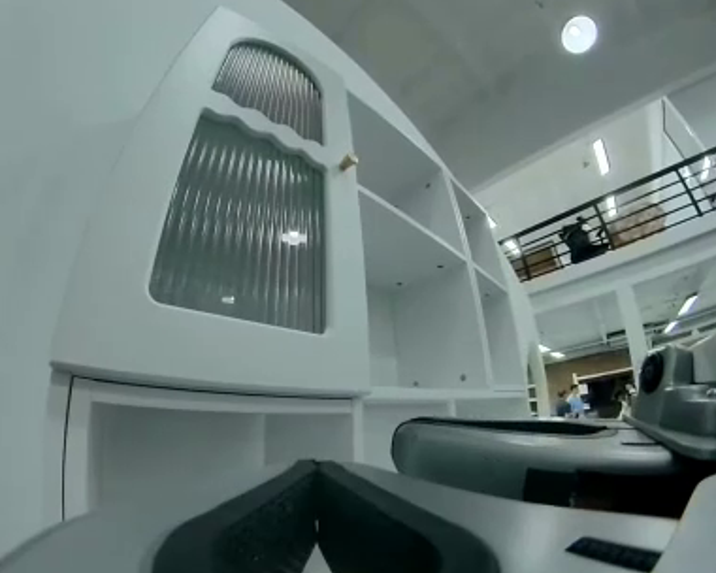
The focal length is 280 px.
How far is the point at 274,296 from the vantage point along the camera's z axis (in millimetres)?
268

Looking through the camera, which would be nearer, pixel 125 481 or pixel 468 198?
pixel 125 481

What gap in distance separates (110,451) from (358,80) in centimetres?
180.9

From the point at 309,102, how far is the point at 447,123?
15.721 feet

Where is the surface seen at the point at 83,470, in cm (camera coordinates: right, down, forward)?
(-18.2, 12.1, 11.4)

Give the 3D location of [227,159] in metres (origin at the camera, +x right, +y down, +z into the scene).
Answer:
(-0.139, -0.145, 0.284)

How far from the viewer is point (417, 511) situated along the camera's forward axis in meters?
0.063

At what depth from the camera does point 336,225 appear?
358 millimetres

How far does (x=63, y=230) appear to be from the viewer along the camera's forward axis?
308 mm

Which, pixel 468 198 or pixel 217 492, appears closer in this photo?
pixel 217 492

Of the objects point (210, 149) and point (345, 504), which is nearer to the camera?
point (345, 504)

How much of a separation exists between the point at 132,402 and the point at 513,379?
0.902 m

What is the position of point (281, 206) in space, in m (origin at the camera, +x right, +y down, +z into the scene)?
(-0.085, -0.093, 0.316)

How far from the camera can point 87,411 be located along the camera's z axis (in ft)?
0.427

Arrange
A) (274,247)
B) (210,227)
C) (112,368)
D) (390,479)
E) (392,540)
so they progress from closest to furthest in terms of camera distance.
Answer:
1. (392,540)
2. (390,479)
3. (112,368)
4. (210,227)
5. (274,247)

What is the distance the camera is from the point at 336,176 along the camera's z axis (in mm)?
397

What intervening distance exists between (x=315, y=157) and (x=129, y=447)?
1.584 ft

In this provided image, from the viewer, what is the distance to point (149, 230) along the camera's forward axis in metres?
0.194

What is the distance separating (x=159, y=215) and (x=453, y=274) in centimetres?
64.7

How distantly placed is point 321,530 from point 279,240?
10.50 inches

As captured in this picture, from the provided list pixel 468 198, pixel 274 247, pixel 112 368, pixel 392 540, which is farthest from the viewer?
pixel 468 198

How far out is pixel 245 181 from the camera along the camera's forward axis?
0.293 meters

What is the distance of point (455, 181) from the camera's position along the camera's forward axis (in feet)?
2.854
